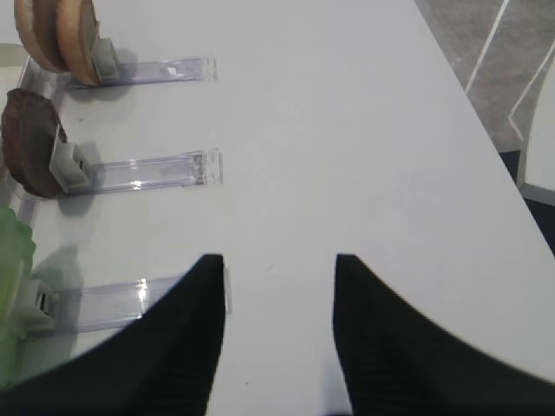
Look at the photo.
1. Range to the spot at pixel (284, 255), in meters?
Roughly 0.354 m.
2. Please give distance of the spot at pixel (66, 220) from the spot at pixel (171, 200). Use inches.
Roughly 3.5 in in a straight line.
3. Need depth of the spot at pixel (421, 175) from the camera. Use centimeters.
About 40.4 cm.
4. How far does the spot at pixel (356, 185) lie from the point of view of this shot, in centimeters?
Close to 39.7 cm.
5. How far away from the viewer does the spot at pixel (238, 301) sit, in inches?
It's 13.0 in away.
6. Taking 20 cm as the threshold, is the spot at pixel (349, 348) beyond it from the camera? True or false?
False.
